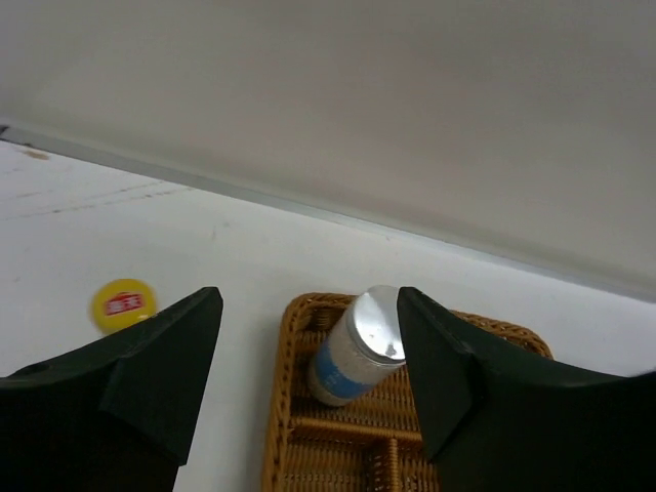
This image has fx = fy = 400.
[request] Say which is nearer to the lens: the surface at [232, 329] or the surface at [277, 377]. Use a full sentence.
[reply] Between the surface at [232, 329] and the surface at [277, 377], the lens is nearest to the surface at [277, 377].
[request] From the camera's point of view, is the surface at [474, 35] or the surface at [459, 470] farther away? Use a full sentence.
[reply] Between the surface at [459, 470] and the surface at [474, 35], the more distant from the lens is the surface at [474, 35].
[request] how far away is the surface at [288, 258] from the camera in this shot
Use a full sentence.
[reply] The surface at [288, 258] is at a depth of 489 mm.
[request] From the camera, how far is the surface at [529, 284]? Use a full sentence.
[reply] The distance between the lens and the surface at [529, 284] is 565 mm.
[request] What's the z-distance of the surface at [88, 181] from the camera? Use a full sentence.
[reply] From the look of it, the surface at [88, 181] is 481 mm from the camera.
[request] If I drew a straight line from the surface at [232, 329] to the surface at [288, 258], how long would it be? Use a full sentence.
[reply] The surface at [232, 329] and the surface at [288, 258] are 114 mm apart.
[request] Based on this photo, what's the distance between the surface at [88, 181] and the surface at [474, 35]? Use a full sentence.
[reply] The distance separating the surface at [88, 181] and the surface at [474, 35] is roughly 451 mm.
[request] Report the point-to-point distance between the surface at [529, 284] and the surface at [277, 377]. Use a full sentence.
[reply] distance from the surface at [529, 284] to the surface at [277, 377] is roughly 408 mm
